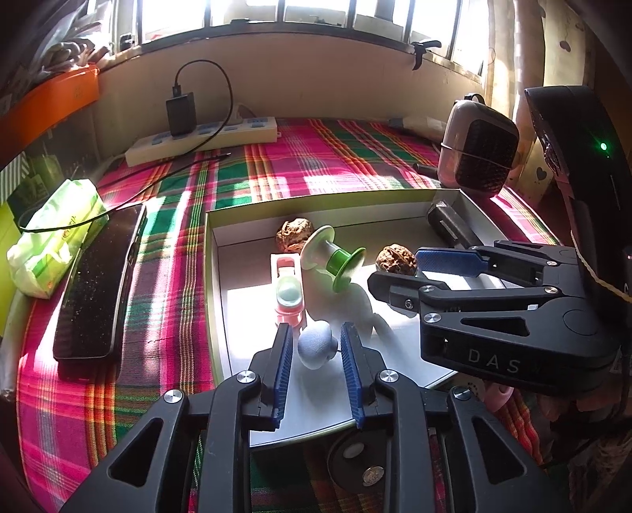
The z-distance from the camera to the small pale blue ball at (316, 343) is 11 centimeters.
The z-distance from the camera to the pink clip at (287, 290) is 14 centimeters.
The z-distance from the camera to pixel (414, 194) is 20 centimeters.
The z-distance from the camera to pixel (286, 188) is 24 centimeters.
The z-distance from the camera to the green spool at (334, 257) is 15 centimeters.
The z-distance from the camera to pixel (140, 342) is 12 centimeters.
